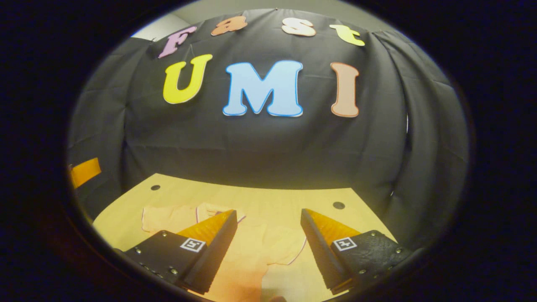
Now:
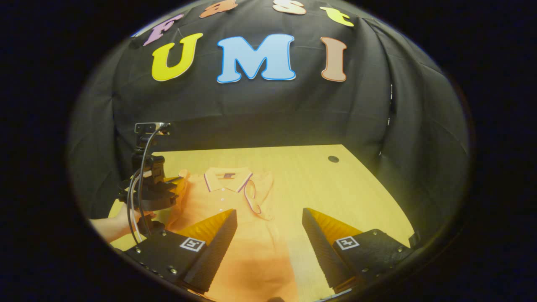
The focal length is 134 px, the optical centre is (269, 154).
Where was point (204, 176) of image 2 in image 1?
[195, 209]
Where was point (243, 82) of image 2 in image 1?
[248, 116]
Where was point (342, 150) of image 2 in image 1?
[350, 194]
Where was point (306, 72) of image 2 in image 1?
[314, 107]
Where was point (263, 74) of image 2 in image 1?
[269, 108]
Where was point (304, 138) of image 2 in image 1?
[310, 180]
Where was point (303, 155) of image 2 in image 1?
[306, 200]
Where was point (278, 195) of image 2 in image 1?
[266, 244]
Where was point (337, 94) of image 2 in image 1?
[348, 131]
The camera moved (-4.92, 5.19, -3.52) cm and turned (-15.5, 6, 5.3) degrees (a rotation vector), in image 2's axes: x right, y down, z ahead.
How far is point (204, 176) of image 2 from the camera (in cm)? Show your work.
In image 1: (195, 209)
Lens distortion: too large to triangulate
Depth ≈ 43.2 cm
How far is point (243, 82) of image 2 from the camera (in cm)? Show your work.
In image 1: (248, 116)
Lens distortion: too large to triangulate
Depth ≈ 50.1 cm
